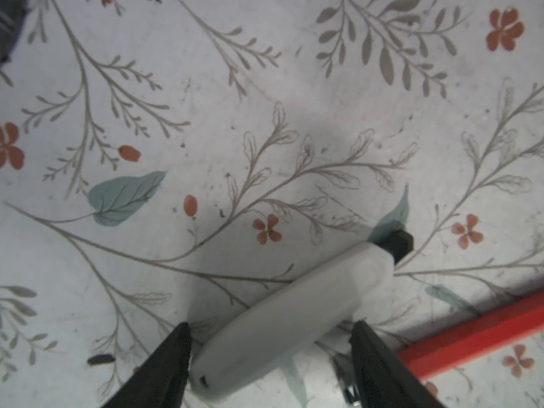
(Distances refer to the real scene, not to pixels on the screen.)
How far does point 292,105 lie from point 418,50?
0.056 meters

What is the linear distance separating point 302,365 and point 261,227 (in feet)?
0.197

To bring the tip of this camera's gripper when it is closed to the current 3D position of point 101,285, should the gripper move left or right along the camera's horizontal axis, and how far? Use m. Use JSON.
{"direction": "left", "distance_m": 0.070}

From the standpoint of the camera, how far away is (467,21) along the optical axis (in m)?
0.094

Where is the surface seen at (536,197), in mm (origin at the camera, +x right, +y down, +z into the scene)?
(116, -3, 100)

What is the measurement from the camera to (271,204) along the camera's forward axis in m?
0.096

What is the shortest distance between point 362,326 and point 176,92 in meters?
0.112

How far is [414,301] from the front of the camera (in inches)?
3.98

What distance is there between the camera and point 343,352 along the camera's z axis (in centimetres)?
10.1

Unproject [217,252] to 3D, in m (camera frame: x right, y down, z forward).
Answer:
(-0.023, 0.019, 0.096)

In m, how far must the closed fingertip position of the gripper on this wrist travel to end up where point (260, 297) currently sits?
0.015

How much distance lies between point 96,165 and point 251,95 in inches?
2.68

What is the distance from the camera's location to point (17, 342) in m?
0.095

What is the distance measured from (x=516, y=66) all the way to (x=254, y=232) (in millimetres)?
128

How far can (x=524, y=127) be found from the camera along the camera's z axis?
0.321 feet

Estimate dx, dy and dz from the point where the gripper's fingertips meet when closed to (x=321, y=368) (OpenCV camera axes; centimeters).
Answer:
(2.3, 1.7, 0.7)

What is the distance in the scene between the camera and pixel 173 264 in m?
0.096

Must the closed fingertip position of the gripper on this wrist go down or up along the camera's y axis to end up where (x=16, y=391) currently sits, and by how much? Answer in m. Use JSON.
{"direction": "down", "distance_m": 0.023}

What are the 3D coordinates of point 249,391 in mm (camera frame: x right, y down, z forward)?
(-10, 77, 101)

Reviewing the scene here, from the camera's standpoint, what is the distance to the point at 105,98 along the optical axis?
0.090m

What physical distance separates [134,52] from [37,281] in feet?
0.313

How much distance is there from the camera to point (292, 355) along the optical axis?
9.1 cm
